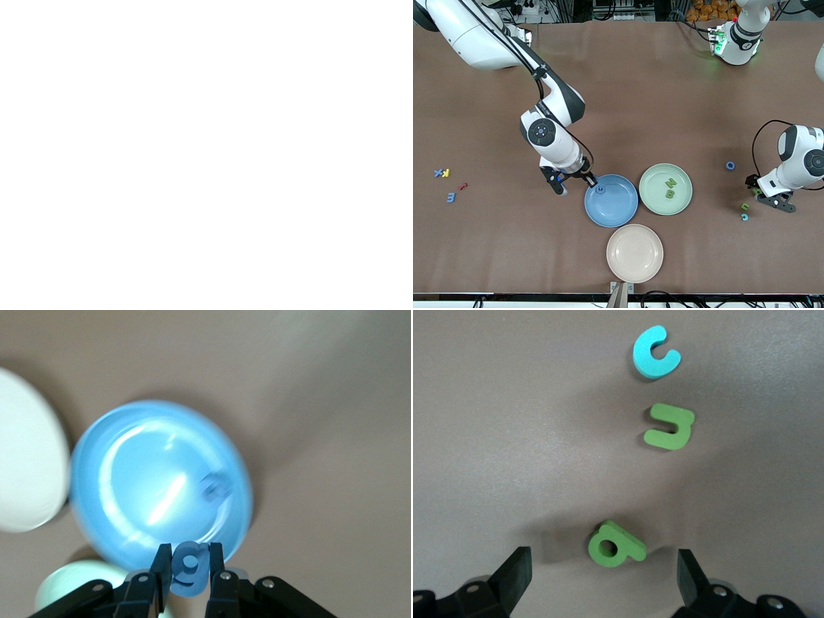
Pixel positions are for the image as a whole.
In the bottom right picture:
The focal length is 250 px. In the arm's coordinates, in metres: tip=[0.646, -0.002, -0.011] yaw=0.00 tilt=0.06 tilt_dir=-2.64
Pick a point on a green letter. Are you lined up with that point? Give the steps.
Green letter: pixel (615, 545)
Going straight down, the gripper lands at: (604, 560)
Offset right in the image ≈ 0.008 m
Offset up in the image ≈ 0.013 m
Image right, in the arm's axes = (cos(yaw), sin(yaw)) = (cos(0.00), sin(0.00)) = (1.000, 0.000)
Image up, in the arm's axes = (-sin(yaw), cos(yaw)) = (0.000, 1.000)
Move = offset right * image right + offset up * image up = 0.008 * (1.000, 0.000) + 0.013 * (0.000, 1.000) = (0.008, 0.013) m
Target = tip + move = (0.646, -0.002) + (0.008, 0.013) = (0.654, 0.011) m
Distance to move = sqrt(0.008^2 + 0.013^2) = 0.015 m
Lined up (within 0.02 m)? 0.015 < 0.02, so yes
